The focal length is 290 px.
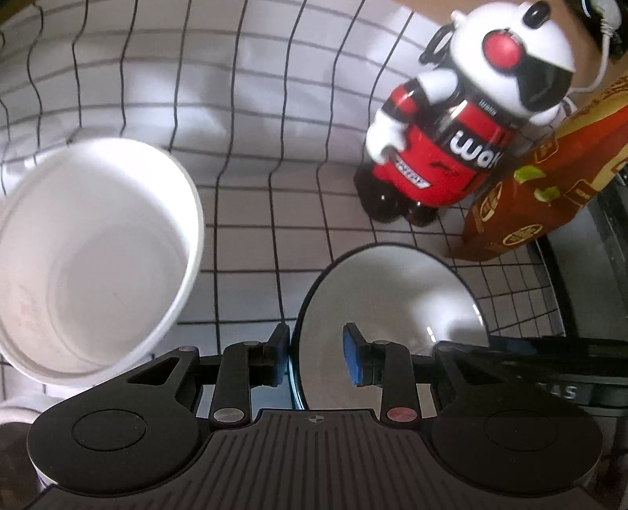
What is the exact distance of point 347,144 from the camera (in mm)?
281

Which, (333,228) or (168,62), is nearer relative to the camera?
(168,62)

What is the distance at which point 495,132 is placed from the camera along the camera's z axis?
0.166 metres

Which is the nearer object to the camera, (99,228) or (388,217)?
(99,228)

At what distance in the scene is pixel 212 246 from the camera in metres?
0.222

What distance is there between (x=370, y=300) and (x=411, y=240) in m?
0.128

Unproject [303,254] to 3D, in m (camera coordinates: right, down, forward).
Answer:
(-0.009, -0.004, 0.245)

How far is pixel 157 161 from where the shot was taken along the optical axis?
0.491 feet

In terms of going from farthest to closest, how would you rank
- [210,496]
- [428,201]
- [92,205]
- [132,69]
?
[428,201], [92,205], [132,69], [210,496]

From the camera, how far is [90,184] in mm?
163

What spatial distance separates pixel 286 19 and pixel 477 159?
0.201 m

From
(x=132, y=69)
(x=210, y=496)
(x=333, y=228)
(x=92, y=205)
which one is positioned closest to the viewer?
(x=210, y=496)

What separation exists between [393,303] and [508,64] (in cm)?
17.8

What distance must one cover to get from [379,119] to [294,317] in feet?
0.527

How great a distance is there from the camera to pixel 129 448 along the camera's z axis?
41 millimetres

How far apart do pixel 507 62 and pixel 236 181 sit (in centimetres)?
23.4

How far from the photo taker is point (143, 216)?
209 mm

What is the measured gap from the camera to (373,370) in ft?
0.337

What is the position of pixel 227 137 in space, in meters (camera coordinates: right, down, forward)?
(-0.069, -0.096, 0.212)

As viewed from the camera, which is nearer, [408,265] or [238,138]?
[408,265]

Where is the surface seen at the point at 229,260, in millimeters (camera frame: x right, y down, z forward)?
(-66, 1, 222)

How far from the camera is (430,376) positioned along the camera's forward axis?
0.087 m
